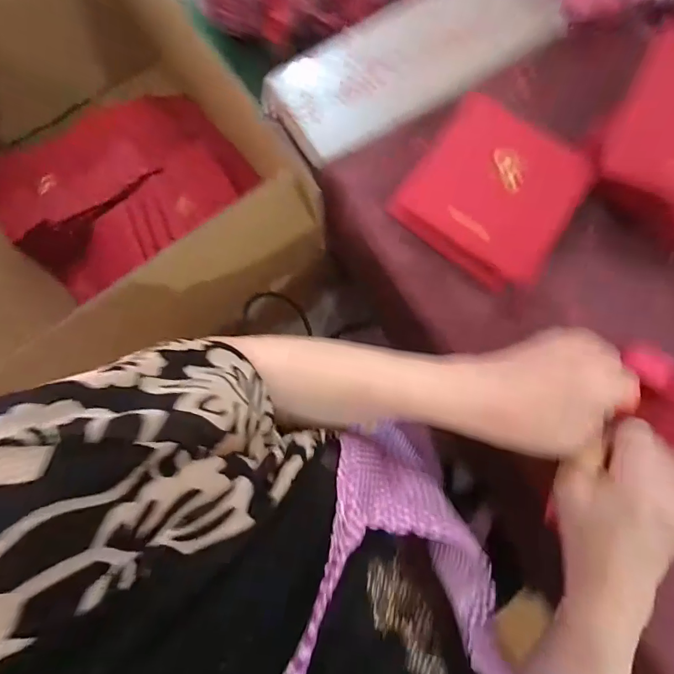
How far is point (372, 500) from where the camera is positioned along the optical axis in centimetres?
26.0

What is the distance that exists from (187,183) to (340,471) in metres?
0.558

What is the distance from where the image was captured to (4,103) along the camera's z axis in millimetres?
765

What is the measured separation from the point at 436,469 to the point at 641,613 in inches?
11.80

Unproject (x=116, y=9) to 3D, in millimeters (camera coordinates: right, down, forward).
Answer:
(-404, -607, 746)

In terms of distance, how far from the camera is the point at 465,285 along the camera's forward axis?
397mm

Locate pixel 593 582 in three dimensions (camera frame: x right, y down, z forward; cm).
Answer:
(17.1, 16.1, 27.8)

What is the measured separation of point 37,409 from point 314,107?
0.401 meters

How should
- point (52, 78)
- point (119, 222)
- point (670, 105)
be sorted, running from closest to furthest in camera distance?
point (670, 105)
point (119, 222)
point (52, 78)

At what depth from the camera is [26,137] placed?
0.820 metres

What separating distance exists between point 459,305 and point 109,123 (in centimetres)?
69.4

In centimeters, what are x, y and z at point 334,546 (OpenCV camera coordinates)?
(0.0, 10.0, 21.0)

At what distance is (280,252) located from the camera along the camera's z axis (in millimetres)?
453

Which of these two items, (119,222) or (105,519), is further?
(119,222)

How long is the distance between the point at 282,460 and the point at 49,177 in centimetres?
69.9

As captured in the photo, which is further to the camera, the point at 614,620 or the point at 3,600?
the point at 614,620

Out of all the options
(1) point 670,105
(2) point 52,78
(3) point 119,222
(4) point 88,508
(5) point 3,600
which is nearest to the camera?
(5) point 3,600

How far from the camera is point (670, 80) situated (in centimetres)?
34.4

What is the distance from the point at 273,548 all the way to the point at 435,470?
1.164 ft

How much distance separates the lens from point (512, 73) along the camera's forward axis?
431mm

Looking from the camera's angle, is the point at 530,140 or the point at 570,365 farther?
the point at 530,140

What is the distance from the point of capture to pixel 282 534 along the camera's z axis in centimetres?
26.5

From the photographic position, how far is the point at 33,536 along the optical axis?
130 millimetres
